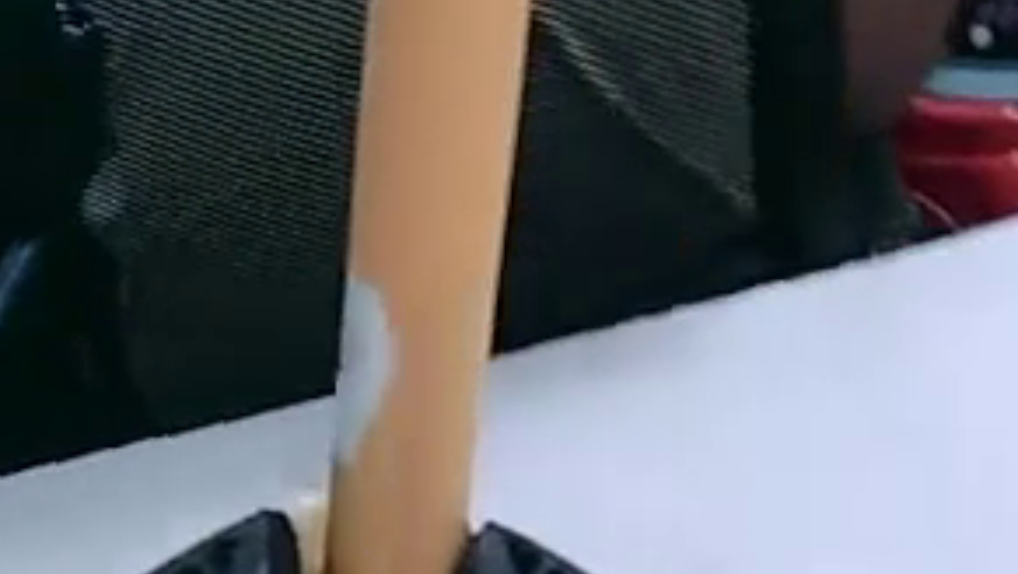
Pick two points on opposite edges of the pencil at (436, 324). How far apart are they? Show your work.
Actual span ≈ 1.2 cm
Edges: (348, 314), (490, 331)
Span in the image = √((490 − 348)² + (331 − 314)²) = 143 px
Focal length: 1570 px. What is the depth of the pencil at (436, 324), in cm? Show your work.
Depth = focal length × actual span / span in the image = 1570 × 1.2 / 143 = 13.2 cm
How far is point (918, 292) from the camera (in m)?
0.49
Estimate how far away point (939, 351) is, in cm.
45.8
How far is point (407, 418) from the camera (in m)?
0.13
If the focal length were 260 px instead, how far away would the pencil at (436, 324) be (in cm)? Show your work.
Depth = focal length × actual span / span in the image = 260 × 1.2 / 143 = 2.2 cm
